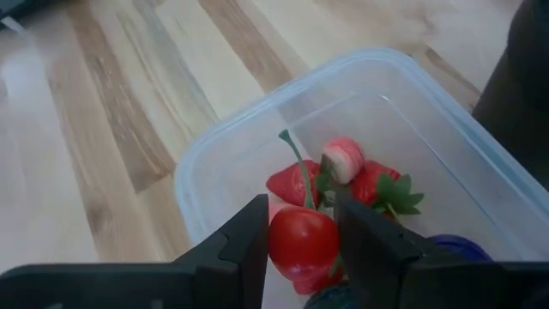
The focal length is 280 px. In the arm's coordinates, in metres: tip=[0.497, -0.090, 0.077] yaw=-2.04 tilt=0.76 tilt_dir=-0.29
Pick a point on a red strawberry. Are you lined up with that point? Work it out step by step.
Red strawberry: at (285, 184)
Going straight down, the gripper lands at: (302, 204)
Error right in the picture ≈ -0.015 m
Error up in the picture ≈ 0.025 m
Picture right, in the arm's axes = (cos(yaw), sin(yaw)) = (cos(-2.04), sin(-2.04)) = (-0.452, -0.892)
Picture up, in the arm's axes = (-sin(yaw), cos(yaw)) = (0.892, -0.452)
Move = error right × picture right + error up × picture up = -0.015 × (-0.452, -0.892) + 0.025 × (0.892, -0.452) = (0.029, 0.002) m
Target = tip + move = (0.497, -0.090) + (0.029, 0.002) = (0.526, -0.088) m
Length of the move = √(0.029² + 0.002²) = 0.029 m
Lined up (within 0.02 m)? 0.029 ≥ 0.02, so no
